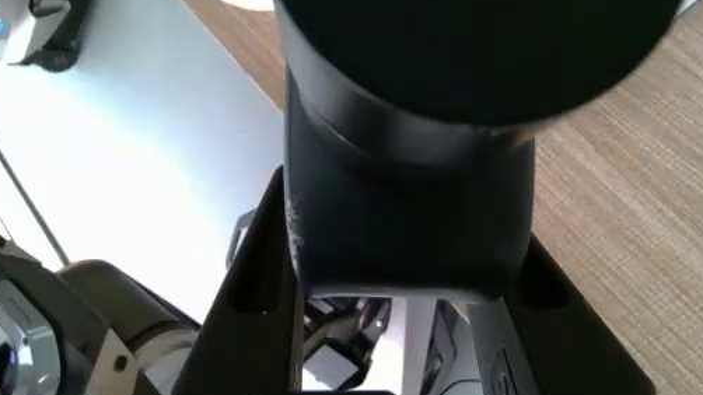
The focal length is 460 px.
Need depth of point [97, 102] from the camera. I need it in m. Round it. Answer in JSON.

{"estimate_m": 1.73}

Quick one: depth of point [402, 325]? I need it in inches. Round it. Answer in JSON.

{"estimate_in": 37}

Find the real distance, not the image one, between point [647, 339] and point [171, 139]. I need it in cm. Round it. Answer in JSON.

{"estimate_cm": 151}

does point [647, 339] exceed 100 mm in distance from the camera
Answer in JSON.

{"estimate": true}

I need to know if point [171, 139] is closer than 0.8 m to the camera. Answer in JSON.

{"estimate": false}

